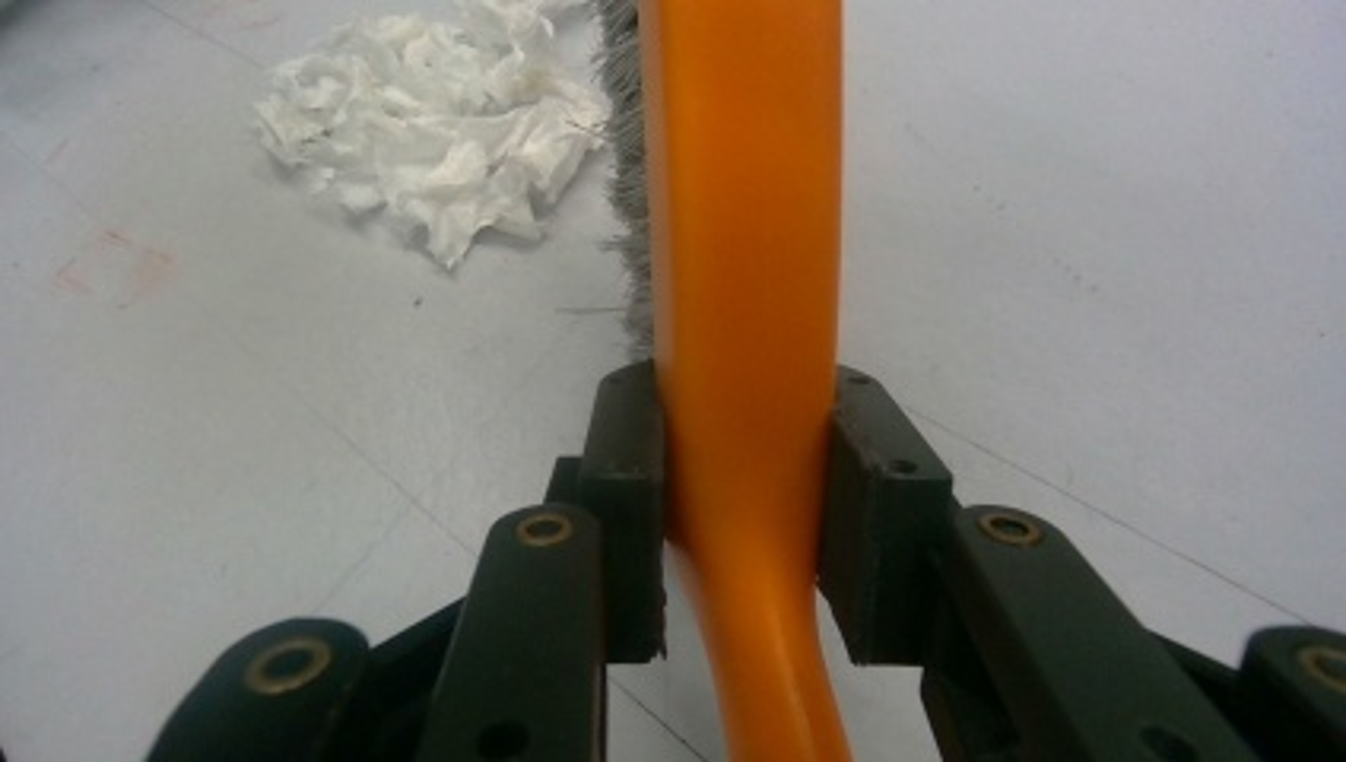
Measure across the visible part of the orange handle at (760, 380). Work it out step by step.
True size ~ 2.2 cm
Edge pixels: (661, 381), (832, 380)
Apparent size = sqrt((832 - 661)**2 + (381 - 380)**2) = 171 px
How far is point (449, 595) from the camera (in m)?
0.168
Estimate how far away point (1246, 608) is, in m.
0.137
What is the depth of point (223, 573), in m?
0.183
